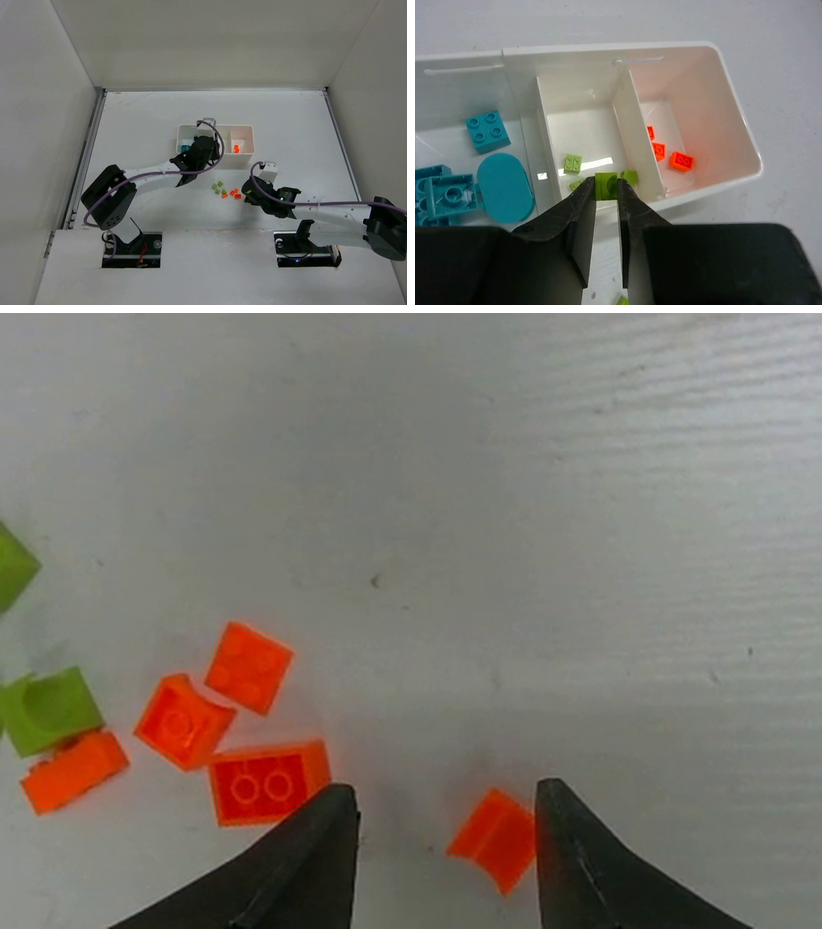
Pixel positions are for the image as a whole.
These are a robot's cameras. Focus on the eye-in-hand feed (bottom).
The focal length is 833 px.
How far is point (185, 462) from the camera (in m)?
0.184
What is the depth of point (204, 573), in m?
0.186
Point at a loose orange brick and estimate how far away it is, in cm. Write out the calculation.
Position in the image: (491, 837)
Edge pixels: (480, 868), (523, 806)
Size in pixels = √((523 - 480)² + (868 - 806)²) = 75 px
Actual size ≈ 1.7 cm
Depth = focal length · actual size / size in pixels = 833 · 1.7 / 75 = 18.9 cm
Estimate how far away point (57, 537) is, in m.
0.192
